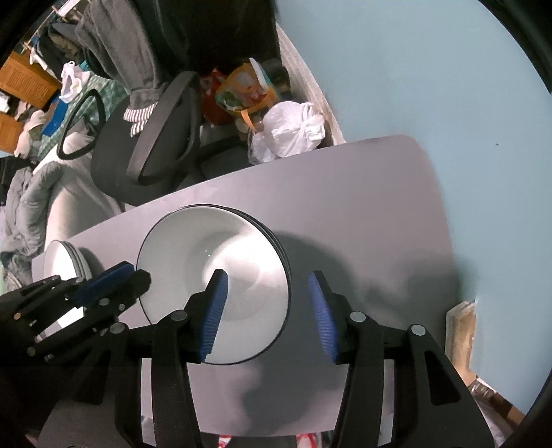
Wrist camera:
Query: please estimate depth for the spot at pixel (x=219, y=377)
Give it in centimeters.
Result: 21.1 cm.
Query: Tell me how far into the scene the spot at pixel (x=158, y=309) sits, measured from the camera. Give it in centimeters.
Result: Close to 13.2 cm.
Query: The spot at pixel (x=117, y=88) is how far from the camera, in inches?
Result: The depth is 33.1 in.
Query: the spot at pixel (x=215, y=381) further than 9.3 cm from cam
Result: yes
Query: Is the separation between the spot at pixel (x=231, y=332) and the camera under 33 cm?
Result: yes
